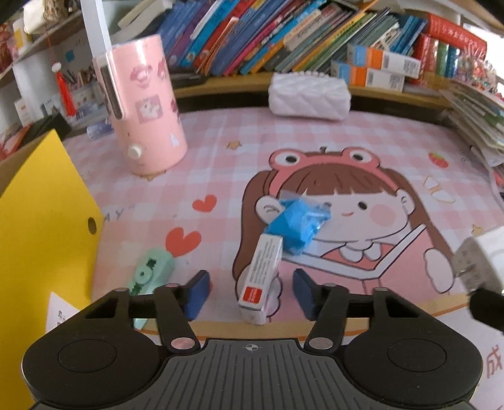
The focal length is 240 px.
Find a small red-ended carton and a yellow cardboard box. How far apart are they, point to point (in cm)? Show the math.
Small red-ended carton: pixel (263, 268), depth ~ 14.3 cm
Yellow cardboard box: pixel (51, 221), depth ~ 13.0 cm
Offset across the image ~ 16.2 cm
Depth offset = 14.3 - 13.0 = 1.3 cm
Straight-line distance = sqrt(offset across the image**2 + depth offset**2) = sqrt(16.2**2 + 1.3**2) = 16.3 cm
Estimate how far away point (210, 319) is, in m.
0.150
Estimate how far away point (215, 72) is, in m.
0.409
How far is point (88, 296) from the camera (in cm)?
15.8
